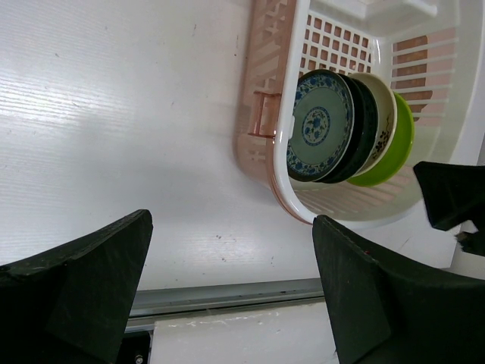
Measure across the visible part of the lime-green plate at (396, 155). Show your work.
Physical size ~ 12.2 cm
Edges: (368, 186), (409, 108)
Size in the image = sqrt((409 - 368)**2 + (186 - 108)**2) = 88 px
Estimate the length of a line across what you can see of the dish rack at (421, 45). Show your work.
Physical size ~ 33.4 cm
Edges: (240, 106), (464, 116)
Size in the image = sqrt((464 - 240)**2 + (116 - 106)**2) = 224 px
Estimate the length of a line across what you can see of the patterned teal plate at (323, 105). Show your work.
Physical size ~ 13.9 cm
Edges: (313, 179), (330, 71)
Size in the image = sqrt((330 - 313)**2 + (179 - 71)**2) = 109 px
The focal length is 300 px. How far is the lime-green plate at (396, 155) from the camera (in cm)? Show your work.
Depth = focal length * physical size / size in the image = 300 * 12.2 / 88 = 41.6 cm
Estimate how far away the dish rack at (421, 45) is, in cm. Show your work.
Depth = focal length * physical size / size in the image = 300 * 33.4 / 224 = 44.7 cm
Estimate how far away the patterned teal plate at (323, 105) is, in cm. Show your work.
Depth = focal length * physical size / size in the image = 300 * 13.9 / 109 = 38.3 cm
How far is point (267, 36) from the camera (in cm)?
34.5
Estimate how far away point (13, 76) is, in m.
0.325
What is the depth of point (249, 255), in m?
0.509
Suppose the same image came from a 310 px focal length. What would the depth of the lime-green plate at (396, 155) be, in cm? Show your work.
Depth = focal length * physical size / size in the image = 310 * 12.2 / 88 = 43.0 cm
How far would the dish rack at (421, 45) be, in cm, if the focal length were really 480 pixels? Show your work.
Depth = focal length * physical size / size in the image = 480 * 33.4 / 224 = 71.6 cm
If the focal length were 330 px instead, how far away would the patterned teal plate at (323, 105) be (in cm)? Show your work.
Depth = focal length * physical size / size in the image = 330 * 13.9 / 109 = 42.1 cm
